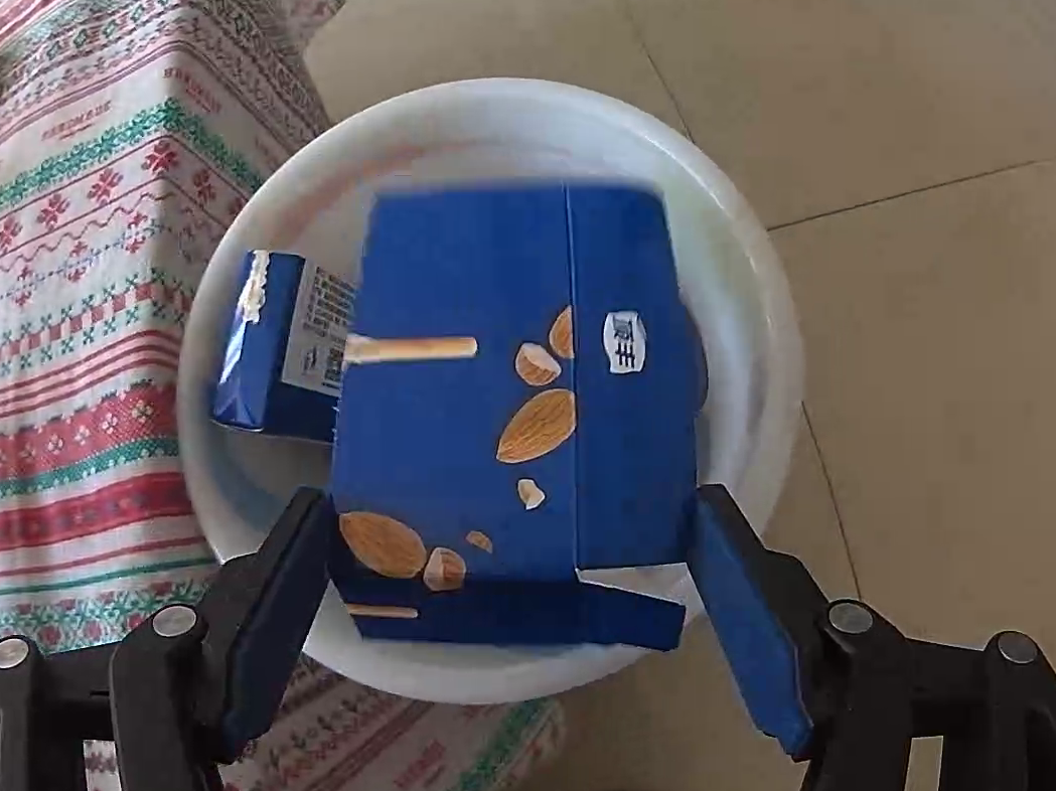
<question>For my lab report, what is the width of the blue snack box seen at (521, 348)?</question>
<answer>6.7 centimeters</answer>
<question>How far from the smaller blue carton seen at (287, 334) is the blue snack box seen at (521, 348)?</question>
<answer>9.4 centimeters</answer>
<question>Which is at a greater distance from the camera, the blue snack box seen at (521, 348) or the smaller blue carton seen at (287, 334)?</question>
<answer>the smaller blue carton</answer>
